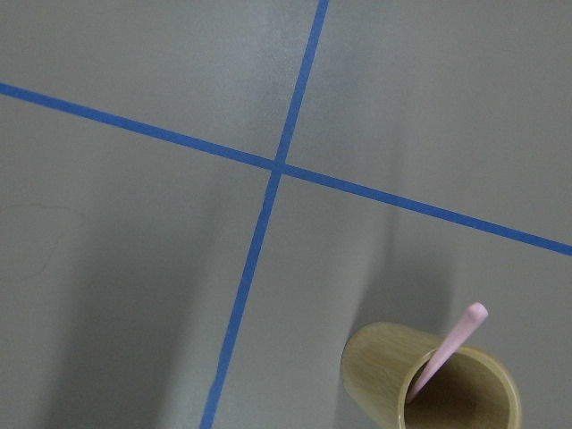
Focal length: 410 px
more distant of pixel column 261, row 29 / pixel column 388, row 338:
pixel column 261, row 29
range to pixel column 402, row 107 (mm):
418
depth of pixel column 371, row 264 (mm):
391
